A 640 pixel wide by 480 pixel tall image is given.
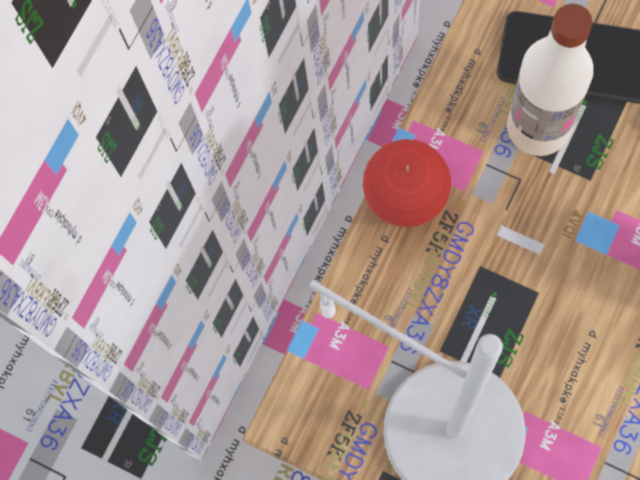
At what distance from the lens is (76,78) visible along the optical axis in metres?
0.875

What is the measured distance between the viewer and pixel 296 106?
1.523m

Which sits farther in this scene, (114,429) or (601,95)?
(114,429)

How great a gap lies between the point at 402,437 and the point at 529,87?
0.325 metres

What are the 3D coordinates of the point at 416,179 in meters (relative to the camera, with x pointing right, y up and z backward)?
(0.085, 0.054, -1.135)

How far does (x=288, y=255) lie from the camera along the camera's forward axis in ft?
6.197

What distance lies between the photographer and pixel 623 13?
124.7 cm

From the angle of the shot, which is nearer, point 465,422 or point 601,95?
point 465,422

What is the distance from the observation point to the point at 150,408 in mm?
1494

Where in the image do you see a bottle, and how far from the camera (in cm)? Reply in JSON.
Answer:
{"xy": [552, 84], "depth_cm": 106.4}

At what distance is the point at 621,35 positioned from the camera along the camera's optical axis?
4.041 feet

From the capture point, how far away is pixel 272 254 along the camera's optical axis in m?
1.774

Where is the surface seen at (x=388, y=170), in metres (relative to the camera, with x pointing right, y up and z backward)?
(0.061, 0.062, -1.139)

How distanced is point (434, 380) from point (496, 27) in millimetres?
355

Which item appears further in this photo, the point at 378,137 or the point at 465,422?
the point at 378,137

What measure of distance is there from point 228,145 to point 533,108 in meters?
0.346

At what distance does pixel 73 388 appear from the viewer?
199.3 centimetres

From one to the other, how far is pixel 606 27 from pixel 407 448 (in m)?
0.449
